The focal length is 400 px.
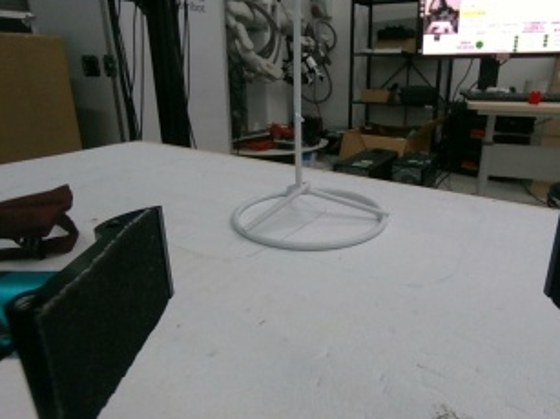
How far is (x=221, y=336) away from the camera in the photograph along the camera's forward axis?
0.21 m

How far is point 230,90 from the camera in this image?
3062mm

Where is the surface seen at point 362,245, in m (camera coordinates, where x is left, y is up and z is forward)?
(-0.063, -0.027, 0.301)

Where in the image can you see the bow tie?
(2, 223)

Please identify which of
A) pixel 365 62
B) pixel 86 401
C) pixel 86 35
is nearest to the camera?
pixel 86 401

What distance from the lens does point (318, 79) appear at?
3.47m

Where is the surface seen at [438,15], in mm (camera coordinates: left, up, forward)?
(-642, 787, 1539)

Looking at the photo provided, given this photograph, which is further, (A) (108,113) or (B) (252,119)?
(B) (252,119)

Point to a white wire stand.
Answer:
(311, 221)

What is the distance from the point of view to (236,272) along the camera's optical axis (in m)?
0.27

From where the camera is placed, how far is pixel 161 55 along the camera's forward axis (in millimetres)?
1413

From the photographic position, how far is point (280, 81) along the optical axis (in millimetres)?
3074

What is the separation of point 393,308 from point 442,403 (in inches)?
2.68

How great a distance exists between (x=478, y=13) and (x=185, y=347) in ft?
5.69

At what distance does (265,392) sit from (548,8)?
1.77 metres

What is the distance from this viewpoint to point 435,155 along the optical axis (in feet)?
6.27

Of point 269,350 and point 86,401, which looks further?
point 269,350

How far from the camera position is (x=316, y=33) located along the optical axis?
323.4cm

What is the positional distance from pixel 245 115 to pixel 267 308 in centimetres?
332.4
